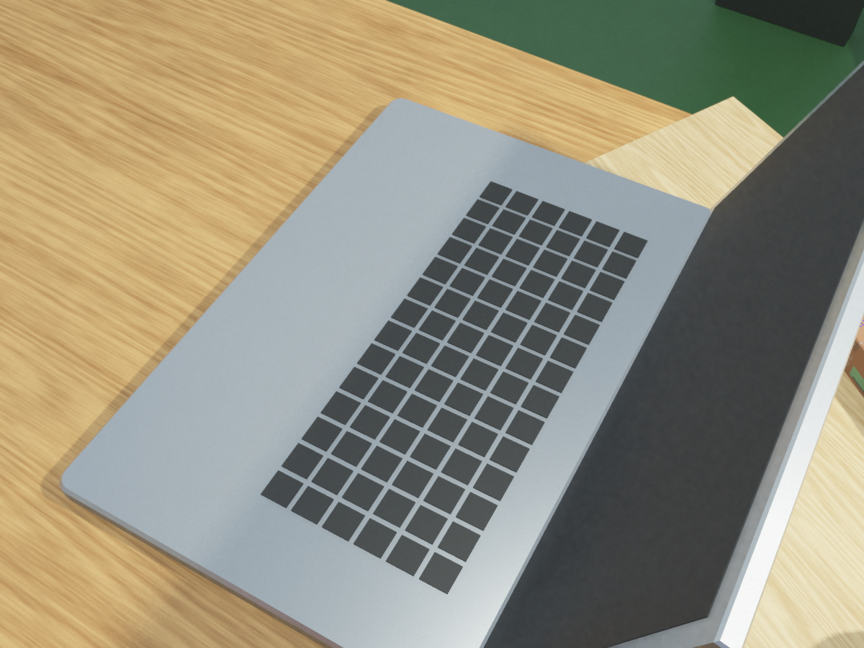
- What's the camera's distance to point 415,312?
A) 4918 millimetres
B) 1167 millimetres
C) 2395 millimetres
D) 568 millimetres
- D)
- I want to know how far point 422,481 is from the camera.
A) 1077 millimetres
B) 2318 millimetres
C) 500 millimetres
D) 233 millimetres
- C)
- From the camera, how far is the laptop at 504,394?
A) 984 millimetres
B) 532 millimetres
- B)
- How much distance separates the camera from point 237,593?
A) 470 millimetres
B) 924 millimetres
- A)
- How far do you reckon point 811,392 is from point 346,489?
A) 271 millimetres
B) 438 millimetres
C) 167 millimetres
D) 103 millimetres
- A)
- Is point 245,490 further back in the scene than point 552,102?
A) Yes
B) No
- B)
